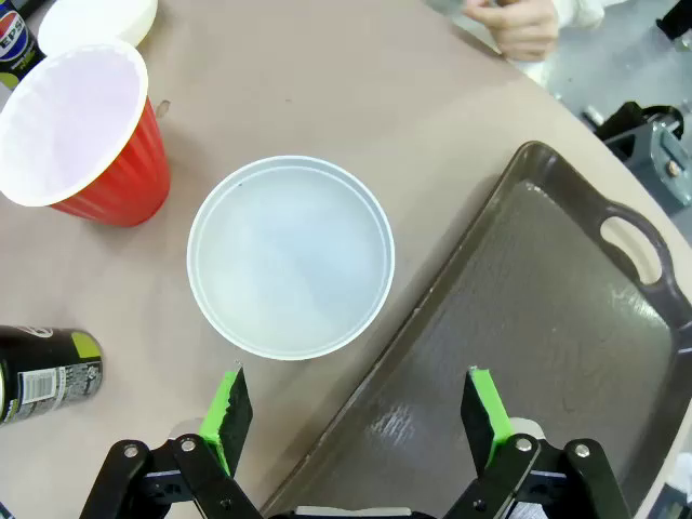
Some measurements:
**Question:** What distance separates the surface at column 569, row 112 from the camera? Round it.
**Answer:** ~30 cm

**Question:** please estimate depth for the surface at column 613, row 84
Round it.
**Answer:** ~115 cm

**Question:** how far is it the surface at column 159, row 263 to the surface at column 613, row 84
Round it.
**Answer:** ~163 cm

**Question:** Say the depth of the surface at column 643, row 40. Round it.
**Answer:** ~126 cm

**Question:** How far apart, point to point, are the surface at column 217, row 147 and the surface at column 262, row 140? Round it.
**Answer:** ~3 cm

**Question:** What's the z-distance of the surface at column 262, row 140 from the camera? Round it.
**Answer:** ~26 cm

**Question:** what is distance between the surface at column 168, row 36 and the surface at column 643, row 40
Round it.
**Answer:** ~208 cm

